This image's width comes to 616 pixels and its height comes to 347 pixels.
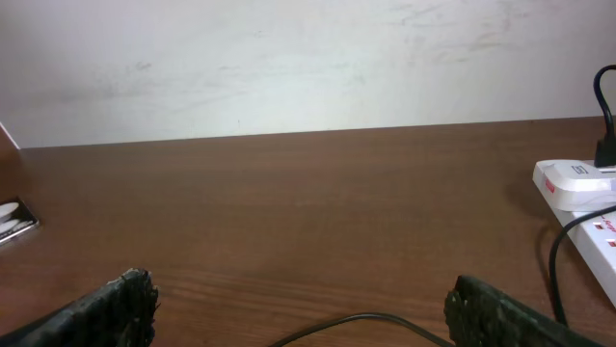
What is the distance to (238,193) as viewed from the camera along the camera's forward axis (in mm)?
480

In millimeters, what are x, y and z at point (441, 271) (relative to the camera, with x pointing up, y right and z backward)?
(-93, 127, -298)

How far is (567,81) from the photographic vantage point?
0.50 m

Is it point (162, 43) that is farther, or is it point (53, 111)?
point (53, 111)

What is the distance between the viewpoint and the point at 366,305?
0.916 ft

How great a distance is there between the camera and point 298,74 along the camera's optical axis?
1.948ft

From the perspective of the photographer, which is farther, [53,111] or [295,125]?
[53,111]

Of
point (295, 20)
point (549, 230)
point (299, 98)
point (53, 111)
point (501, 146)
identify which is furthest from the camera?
point (53, 111)

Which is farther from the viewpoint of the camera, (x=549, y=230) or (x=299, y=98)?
(x=299, y=98)

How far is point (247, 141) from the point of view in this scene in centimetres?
65.6

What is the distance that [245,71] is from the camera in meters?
0.61

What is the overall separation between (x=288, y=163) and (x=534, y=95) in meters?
0.43

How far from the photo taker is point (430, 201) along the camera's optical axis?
1.282 ft

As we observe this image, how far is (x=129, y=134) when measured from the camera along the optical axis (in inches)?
29.99

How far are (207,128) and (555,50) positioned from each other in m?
0.66

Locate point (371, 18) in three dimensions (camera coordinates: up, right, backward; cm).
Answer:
(25.7, 10.6, -51.8)

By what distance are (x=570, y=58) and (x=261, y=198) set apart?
52.4cm

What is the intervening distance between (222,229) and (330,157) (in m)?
0.22

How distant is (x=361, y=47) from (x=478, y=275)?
41.0 cm

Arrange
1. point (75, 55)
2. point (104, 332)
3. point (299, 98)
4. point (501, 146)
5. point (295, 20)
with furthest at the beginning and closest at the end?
point (75, 55)
point (299, 98)
point (295, 20)
point (501, 146)
point (104, 332)

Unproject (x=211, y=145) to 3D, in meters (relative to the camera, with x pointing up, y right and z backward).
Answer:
(0.061, -0.207, -0.671)

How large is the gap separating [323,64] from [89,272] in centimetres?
47.9

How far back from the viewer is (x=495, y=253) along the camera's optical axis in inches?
12.04
